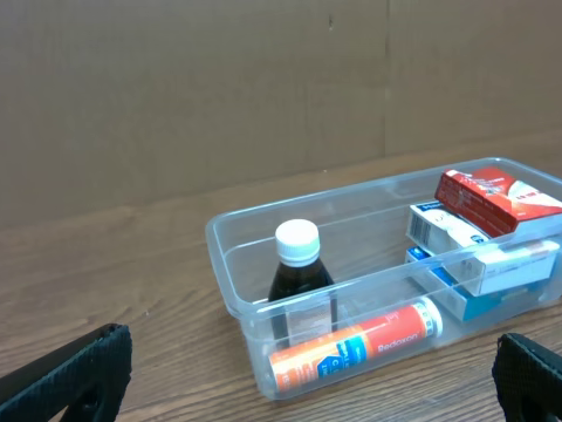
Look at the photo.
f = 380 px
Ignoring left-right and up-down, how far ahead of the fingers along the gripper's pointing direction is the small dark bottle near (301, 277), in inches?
About 5.8 inches.
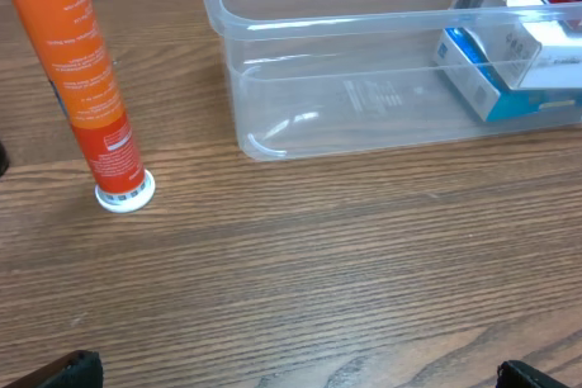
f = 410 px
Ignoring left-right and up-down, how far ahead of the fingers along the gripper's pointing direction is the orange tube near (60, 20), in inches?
About 4.1 inches.
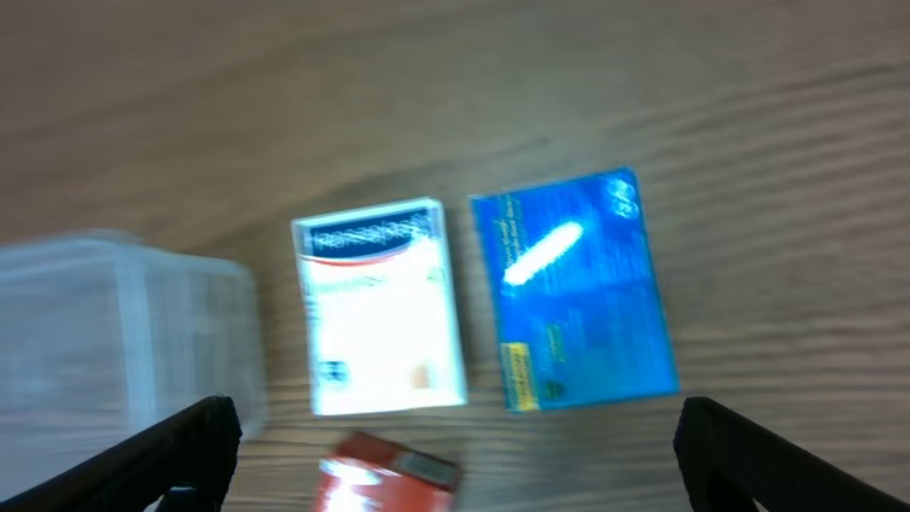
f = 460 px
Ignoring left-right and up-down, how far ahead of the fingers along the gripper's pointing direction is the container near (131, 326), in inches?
About 4.0 inches.
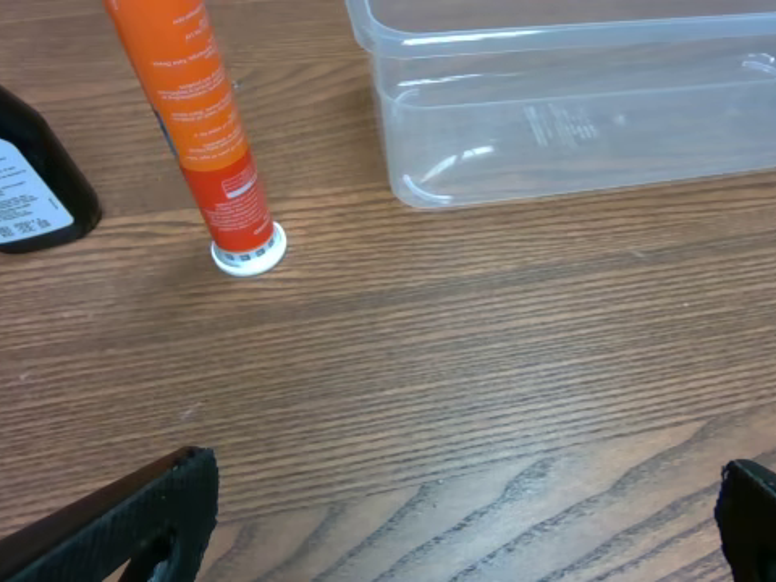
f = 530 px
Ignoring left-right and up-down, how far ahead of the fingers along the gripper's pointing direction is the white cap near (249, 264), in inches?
About 5.9 inches.
